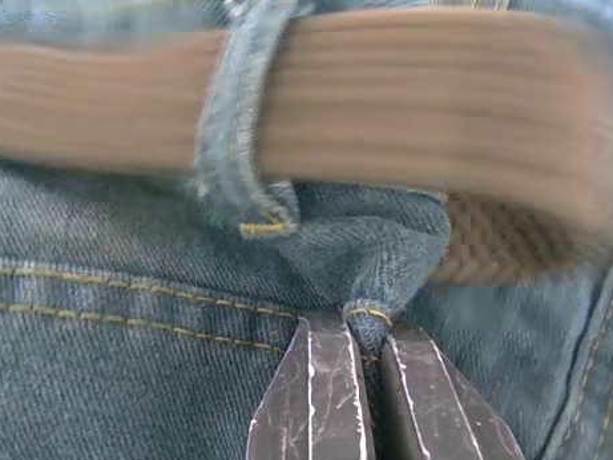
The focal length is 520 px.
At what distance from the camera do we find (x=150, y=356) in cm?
9.7

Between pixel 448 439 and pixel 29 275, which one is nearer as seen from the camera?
pixel 448 439

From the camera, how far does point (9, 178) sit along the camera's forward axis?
108 mm

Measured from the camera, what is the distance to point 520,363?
0.355 ft

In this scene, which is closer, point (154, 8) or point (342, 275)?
point (342, 275)

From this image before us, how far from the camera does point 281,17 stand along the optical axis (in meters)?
0.10

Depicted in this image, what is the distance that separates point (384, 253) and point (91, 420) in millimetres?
61

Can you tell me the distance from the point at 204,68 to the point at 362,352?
60mm

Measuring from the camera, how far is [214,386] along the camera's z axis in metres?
0.10

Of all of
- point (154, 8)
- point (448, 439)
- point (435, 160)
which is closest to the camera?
point (448, 439)

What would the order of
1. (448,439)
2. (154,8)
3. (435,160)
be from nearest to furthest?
(448,439) < (435,160) < (154,8)

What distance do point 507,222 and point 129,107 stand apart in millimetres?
76

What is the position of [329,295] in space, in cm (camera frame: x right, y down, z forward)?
(0.4, 1.3, 9.9)

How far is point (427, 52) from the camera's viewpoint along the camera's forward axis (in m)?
0.09

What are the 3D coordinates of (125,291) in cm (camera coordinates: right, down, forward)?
(-3.5, 1.2, 10.1)

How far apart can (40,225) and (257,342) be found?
4.9cm

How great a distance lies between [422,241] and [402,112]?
0.02 metres

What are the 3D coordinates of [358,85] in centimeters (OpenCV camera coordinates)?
(0.9, -2.5, 9.2)

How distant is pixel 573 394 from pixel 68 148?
0.12 metres

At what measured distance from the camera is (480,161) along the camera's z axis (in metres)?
0.09

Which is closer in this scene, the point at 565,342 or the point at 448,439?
the point at 448,439

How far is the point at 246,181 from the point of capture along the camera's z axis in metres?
0.09

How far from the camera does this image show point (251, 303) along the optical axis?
104 millimetres
